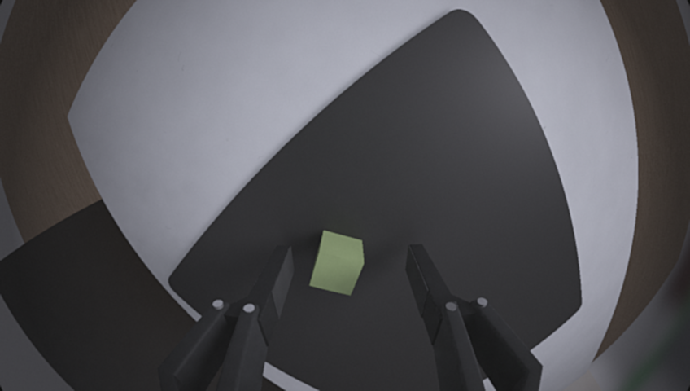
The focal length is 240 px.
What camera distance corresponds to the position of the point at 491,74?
117mm

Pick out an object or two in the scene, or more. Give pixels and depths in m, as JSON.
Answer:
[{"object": "cube", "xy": [338, 263], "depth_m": 0.130}]

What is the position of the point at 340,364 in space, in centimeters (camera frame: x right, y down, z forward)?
(-0.4, 16.6, 20.2)

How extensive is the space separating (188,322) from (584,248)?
2.422 feet

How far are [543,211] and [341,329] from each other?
0.619ft

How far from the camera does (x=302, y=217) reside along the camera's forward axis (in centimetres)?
14.9

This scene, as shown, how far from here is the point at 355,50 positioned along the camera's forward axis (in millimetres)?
119

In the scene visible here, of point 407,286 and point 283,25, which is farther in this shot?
point 407,286

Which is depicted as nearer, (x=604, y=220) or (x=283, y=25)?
(x=283, y=25)

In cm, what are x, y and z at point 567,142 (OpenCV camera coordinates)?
(17.0, -4.1, 12.9)

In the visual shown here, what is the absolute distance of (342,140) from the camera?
5.24 inches

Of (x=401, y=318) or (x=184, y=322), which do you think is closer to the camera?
(x=401, y=318)

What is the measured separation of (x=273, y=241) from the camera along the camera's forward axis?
0.509ft

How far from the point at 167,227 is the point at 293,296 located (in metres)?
0.114

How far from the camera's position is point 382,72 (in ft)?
0.395

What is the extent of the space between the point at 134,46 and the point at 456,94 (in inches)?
8.98

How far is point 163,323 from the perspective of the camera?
39.2cm

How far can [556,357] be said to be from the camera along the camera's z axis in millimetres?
234
